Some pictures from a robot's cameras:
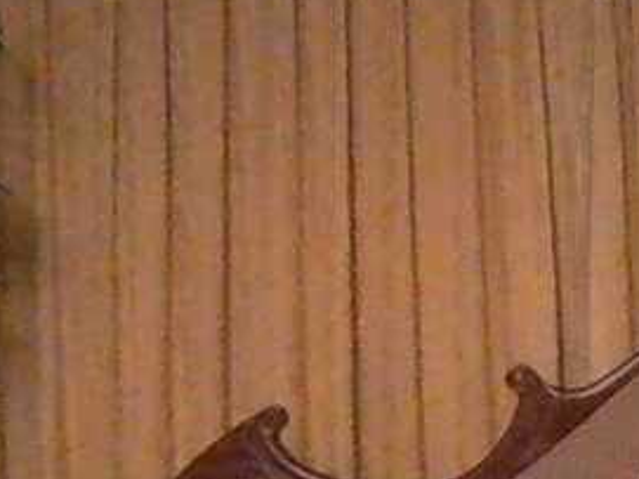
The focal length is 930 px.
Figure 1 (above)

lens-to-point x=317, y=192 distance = 264 cm
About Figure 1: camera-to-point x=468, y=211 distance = 252 cm
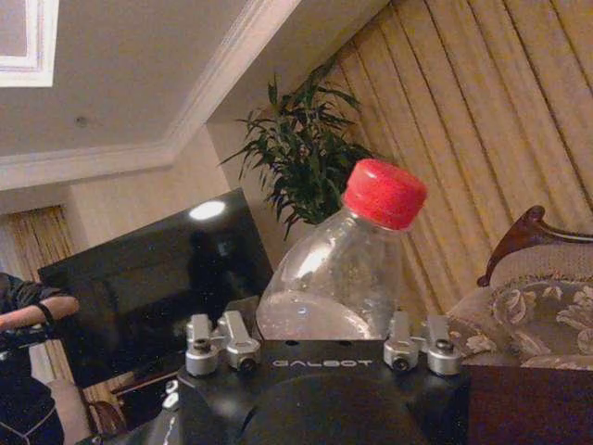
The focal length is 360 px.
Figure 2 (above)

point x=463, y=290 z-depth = 241 cm
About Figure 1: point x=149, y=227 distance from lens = 277 cm
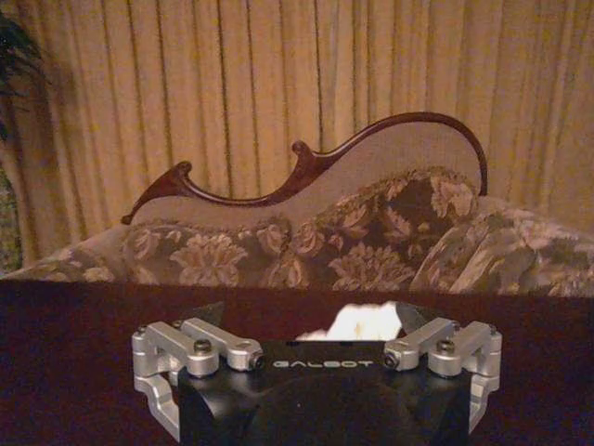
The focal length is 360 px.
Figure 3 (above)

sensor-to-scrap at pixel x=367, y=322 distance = 37 cm
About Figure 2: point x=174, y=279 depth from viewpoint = 260 cm
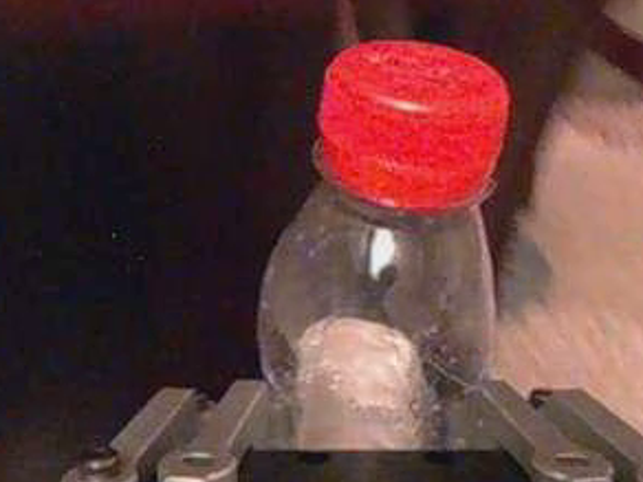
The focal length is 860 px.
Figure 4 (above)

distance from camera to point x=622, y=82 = 200 cm
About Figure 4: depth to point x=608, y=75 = 203 cm
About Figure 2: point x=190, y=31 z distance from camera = 213 cm
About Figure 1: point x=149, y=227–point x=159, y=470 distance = 70 cm
